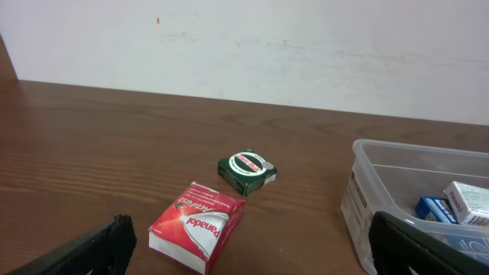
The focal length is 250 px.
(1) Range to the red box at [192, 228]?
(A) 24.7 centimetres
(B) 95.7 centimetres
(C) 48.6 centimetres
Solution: (A) 24.7 centimetres
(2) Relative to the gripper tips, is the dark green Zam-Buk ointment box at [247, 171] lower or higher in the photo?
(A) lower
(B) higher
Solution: (B) higher
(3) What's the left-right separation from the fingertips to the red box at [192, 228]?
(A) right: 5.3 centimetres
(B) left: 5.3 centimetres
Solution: (B) left: 5.3 centimetres
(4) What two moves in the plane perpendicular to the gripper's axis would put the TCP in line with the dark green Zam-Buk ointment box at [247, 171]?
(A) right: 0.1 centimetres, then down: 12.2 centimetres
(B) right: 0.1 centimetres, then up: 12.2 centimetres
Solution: (A) right: 0.1 centimetres, then down: 12.2 centimetres
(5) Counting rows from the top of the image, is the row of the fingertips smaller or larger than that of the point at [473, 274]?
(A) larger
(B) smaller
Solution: (B) smaller
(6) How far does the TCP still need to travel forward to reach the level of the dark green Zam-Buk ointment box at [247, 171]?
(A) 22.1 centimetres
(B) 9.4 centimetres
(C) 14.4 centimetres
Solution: (A) 22.1 centimetres
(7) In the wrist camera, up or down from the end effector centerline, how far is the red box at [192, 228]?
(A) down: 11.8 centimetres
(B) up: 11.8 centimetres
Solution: (A) down: 11.8 centimetres
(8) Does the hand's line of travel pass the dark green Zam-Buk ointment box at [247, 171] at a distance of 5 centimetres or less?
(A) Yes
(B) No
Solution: (B) No
